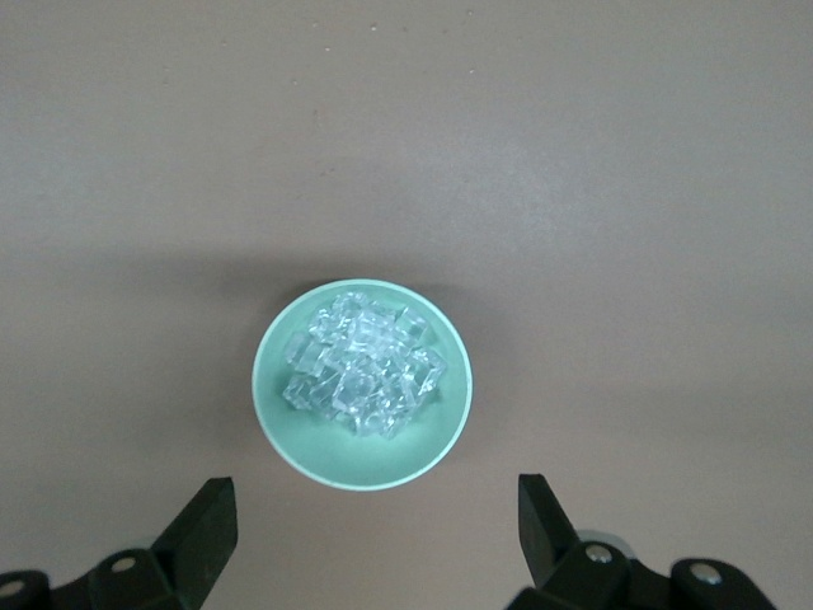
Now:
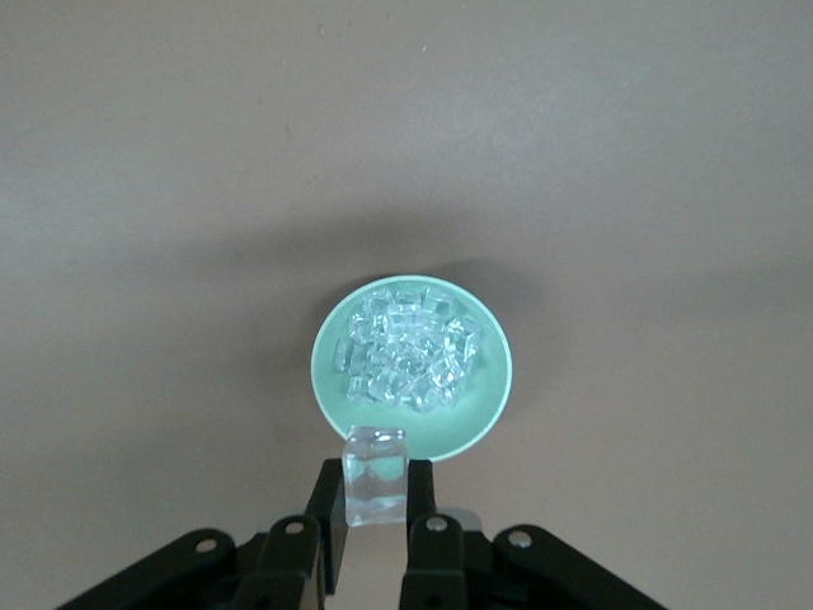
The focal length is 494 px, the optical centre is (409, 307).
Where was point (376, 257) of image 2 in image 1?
[362, 256]
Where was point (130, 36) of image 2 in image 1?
out of view
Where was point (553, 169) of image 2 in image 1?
[567, 222]
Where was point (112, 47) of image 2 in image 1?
out of view
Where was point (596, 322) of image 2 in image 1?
[566, 390]
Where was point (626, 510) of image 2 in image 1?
hidden
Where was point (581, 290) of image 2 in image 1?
[560, 352]
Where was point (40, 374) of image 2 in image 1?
out of view
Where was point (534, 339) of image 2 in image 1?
[499, 390]
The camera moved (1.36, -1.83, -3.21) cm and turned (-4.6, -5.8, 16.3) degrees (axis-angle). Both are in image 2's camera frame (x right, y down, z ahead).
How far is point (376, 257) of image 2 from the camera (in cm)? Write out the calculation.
Same point in image 1: (362, 256)
Lens distortion: small
Corrected for the turn = (362, 256) rotated by (4.6, 5.8, -16.3) degrees = (393, 225)
Parallax in y = 225 - 257 = -32 px
Pixels from centre = 225 - 307 = -82 px
Depth = (focal length · move down - pixels from centre · move ahead) / parallax = (494 · (-1.83) - (-82) · (-3.21)) / (-32) = (-904.02 - 263.22) / (-32) = -1167.24 / (-32) = 36.5 cm
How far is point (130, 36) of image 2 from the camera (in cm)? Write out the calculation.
Same point in image 1: out of view, so can't triangulate
Depth by eye ≈ 33.2 cm
